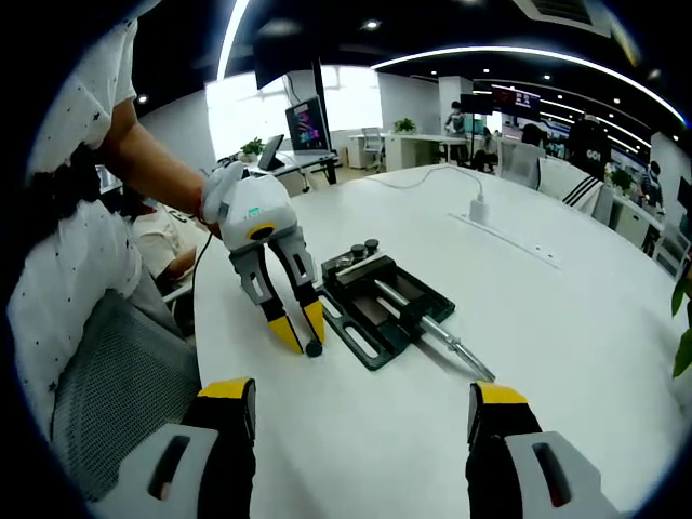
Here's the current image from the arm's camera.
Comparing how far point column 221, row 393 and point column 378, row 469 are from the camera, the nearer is point column 221, row 393.
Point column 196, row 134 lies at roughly two hundred seventy-two centimetres from the camera.
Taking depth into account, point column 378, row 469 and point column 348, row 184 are eighty-one centimetres apart.
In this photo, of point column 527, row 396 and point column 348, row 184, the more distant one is point column 348, row 184.
